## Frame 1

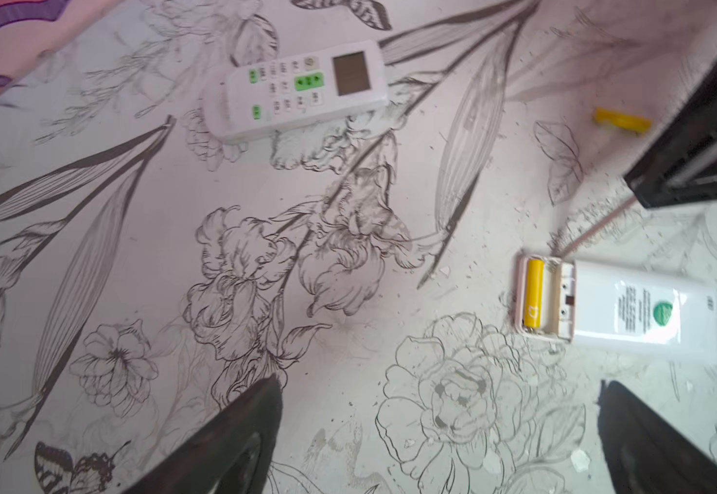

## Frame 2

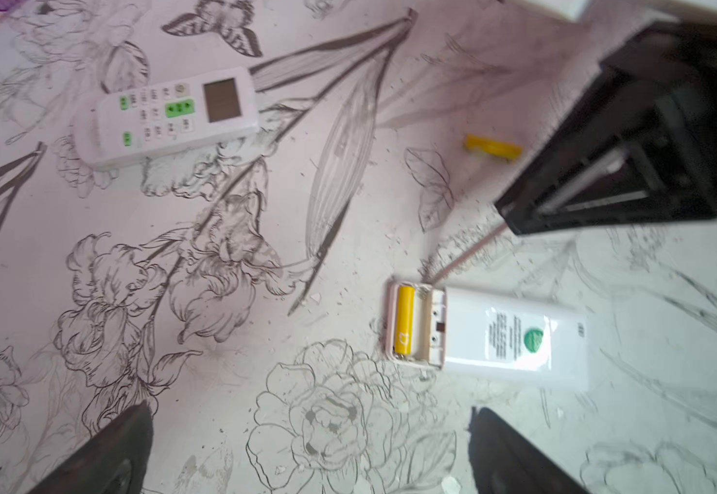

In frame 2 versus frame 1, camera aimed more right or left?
right
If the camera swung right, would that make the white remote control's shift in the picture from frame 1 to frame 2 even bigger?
yes
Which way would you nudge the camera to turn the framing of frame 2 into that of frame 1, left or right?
left
